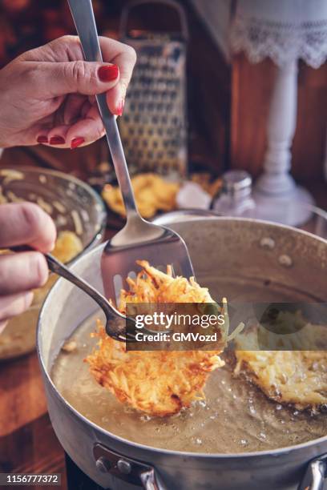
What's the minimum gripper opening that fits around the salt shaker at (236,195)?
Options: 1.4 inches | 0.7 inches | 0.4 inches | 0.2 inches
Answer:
1.4 inches
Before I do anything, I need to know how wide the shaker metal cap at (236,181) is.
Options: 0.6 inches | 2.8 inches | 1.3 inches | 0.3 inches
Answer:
1.3 inches
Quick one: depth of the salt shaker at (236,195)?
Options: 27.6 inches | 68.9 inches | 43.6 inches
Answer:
43.6 inches
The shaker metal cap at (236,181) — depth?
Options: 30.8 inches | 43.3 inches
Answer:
43.3 inches
